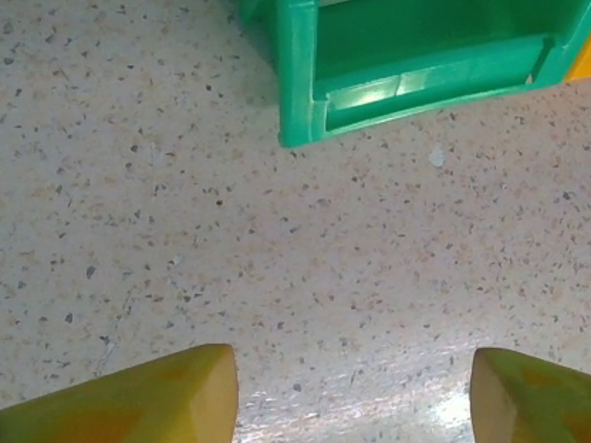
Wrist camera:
1. What distance is the spot at pixel (12, 307) from the camera at?
Options: 6.0 cm | 14.0 cm | 21.4 cm | 9.2 cm
21.4 cm
2. Who is nearer to the camera, the spot at pixel (4, 219) or the spot at pixel (507, 280)?
Options: the spot at pixel (4, 219) | the spot at pixel (507, 280)
the spot at pixel (4, 219)
3. How far is the spot at pixel (308, 78) from where the picture was taken?
Options: 32.6 cm | 17.0 cm
17.0 cm
4. Depth reading at the spot at pixel (289, 154)?
Options: 22.8 cm | 10.5 cm | 4.9 cm
22.8 cm
